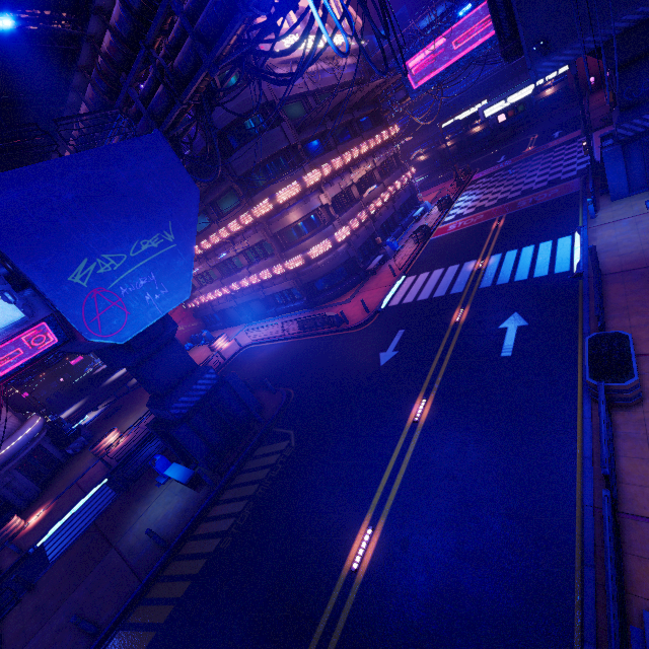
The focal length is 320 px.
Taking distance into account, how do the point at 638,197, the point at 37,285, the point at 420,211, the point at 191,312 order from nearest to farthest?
1. the point at 37,285
2. the point at 638,197
3. the point at 420,211
4. the point at 191,312

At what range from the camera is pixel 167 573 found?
39.1ft

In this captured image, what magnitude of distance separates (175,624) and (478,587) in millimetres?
9194

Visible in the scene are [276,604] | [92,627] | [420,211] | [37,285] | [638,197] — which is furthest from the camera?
[420,211]

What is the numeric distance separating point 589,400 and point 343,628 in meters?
8.76

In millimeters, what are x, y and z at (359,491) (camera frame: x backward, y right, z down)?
(-10664, 1150, 5482)

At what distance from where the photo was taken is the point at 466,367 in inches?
508

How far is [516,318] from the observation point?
45.3 feet

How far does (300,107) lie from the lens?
26.0 meters

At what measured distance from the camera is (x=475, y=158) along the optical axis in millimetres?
49219

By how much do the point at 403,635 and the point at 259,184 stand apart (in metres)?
25.6

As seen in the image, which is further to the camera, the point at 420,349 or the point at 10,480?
the point at 10,480

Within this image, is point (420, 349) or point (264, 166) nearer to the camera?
point (420, 349)

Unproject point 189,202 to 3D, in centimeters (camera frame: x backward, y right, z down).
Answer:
(-1404, -586, -529)

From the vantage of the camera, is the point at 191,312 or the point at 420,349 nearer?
the point at 420,349

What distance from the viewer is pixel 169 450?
19.6 metres

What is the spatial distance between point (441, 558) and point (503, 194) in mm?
29654

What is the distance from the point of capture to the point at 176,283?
43.3 feet

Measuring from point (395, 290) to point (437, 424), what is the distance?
12942 millimetres

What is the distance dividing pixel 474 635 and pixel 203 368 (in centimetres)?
1428

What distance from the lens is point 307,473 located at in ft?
41.1

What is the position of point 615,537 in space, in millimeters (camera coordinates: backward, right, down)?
(-6098, 5459, 4011)

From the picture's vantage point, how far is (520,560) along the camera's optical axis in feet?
23.3
